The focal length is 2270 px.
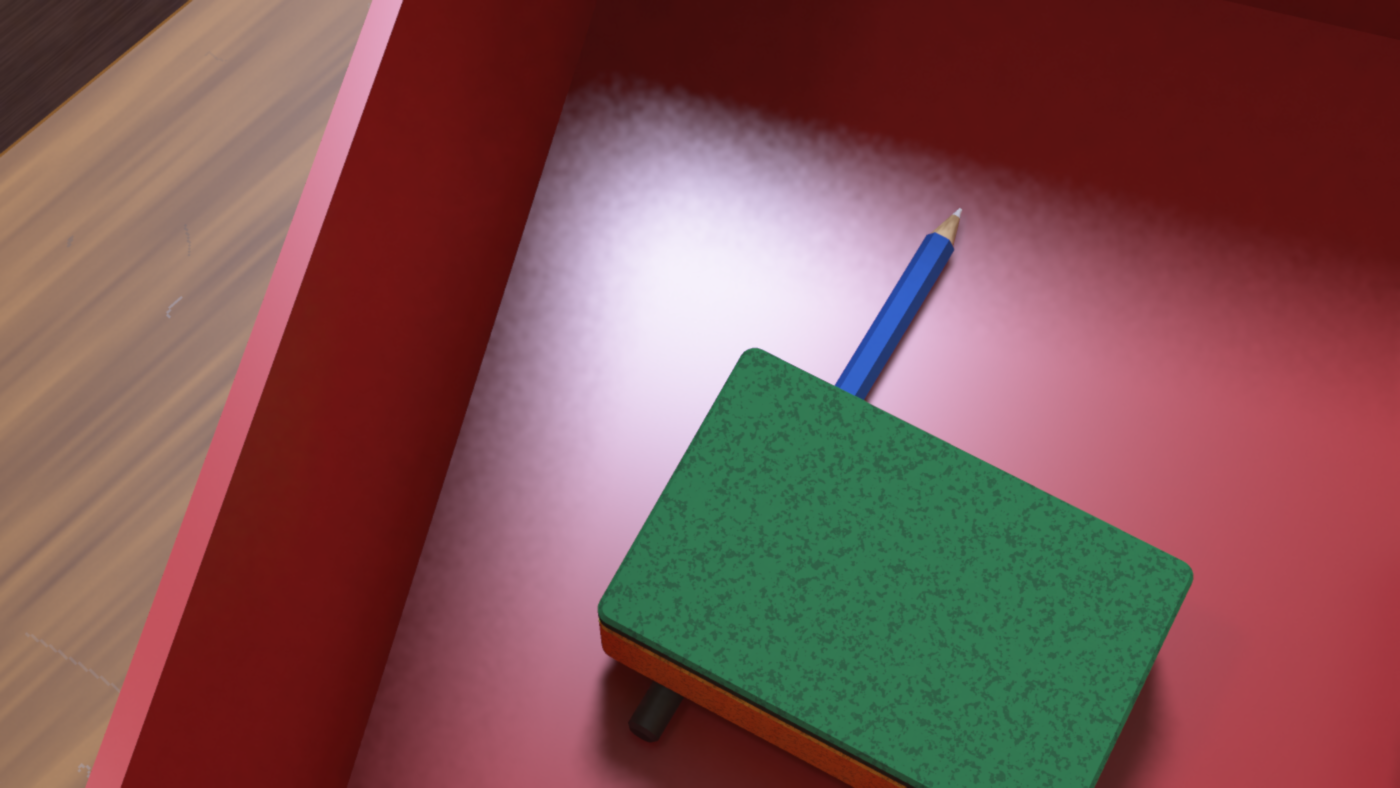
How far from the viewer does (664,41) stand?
56.1cm

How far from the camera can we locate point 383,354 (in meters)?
0.42

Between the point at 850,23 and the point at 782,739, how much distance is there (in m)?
0.19

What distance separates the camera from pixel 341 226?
363mm

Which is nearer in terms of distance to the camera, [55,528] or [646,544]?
[646,544]

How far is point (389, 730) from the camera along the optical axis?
19.29 inches

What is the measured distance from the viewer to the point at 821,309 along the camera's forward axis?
0.53m

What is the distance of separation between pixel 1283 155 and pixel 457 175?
21.8 centimetres

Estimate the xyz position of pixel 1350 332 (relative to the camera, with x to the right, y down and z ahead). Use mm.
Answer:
(153, -14, 535)

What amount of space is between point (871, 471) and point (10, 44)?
2.248ft

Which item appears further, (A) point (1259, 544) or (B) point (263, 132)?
(B) point (263, 132)

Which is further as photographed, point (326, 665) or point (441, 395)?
point (441, 395)

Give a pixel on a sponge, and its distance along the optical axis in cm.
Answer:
(886, 596), 46.4 cm

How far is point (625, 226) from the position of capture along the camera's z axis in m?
0.54

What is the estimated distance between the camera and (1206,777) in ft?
1.61

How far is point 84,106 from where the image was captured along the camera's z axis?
0.55 metres

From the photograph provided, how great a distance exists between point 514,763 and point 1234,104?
23.8 cm

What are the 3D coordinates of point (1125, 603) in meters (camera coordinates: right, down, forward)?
(0.087, 0.043, 0.464)
